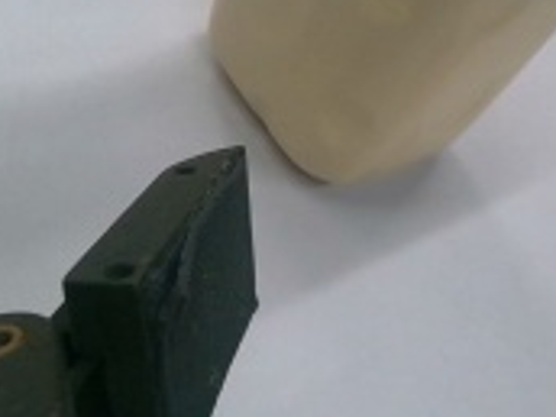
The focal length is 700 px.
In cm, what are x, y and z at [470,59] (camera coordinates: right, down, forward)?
(5.3, -4.1, 18.7)

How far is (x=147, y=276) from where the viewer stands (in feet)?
0.240

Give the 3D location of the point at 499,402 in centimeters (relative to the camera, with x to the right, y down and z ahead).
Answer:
(7.0, 6.2, 21.6)

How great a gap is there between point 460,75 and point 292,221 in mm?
71

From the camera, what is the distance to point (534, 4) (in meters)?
0.181

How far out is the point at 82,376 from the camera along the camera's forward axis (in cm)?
7.2

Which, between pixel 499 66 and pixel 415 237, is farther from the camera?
pixel 415 237

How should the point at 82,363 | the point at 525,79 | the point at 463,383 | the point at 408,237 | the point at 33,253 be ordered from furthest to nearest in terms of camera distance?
the point at 525,79 > the point at 408,237 > the point at 463,383 > the point at 33,253 > the point at 82,363

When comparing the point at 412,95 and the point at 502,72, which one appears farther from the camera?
the point at 502,72

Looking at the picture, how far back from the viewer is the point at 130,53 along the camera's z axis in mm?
244

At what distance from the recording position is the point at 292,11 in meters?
0.207

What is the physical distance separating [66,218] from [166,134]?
0.044 m

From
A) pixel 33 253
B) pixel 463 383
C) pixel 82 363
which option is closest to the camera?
pixel 82 363

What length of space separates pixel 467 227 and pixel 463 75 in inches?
2.99

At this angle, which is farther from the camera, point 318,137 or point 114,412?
point 318,137

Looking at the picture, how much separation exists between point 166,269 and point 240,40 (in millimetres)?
166

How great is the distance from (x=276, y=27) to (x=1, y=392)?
6.57 inches

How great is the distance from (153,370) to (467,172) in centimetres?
22.0

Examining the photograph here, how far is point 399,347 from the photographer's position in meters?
0.215

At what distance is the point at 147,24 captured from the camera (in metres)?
0.255

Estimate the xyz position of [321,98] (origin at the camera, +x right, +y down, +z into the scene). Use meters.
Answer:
(0.014, -0.033, 0.210)

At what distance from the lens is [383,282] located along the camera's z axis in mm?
227

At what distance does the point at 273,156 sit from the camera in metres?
0.240
